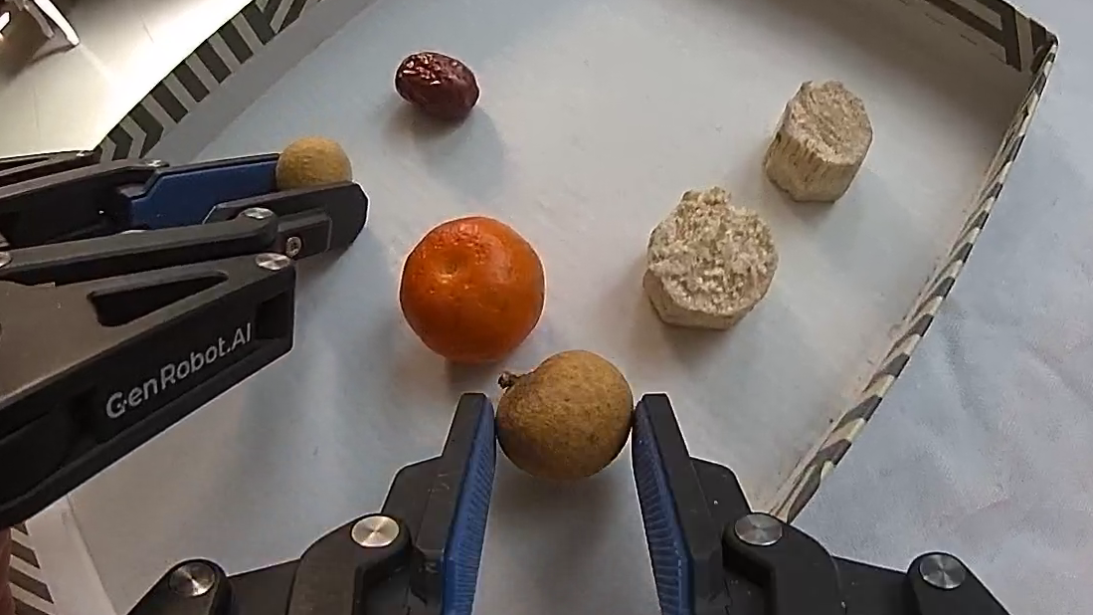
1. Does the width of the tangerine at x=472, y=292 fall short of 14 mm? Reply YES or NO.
NO
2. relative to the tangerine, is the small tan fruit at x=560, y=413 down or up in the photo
down
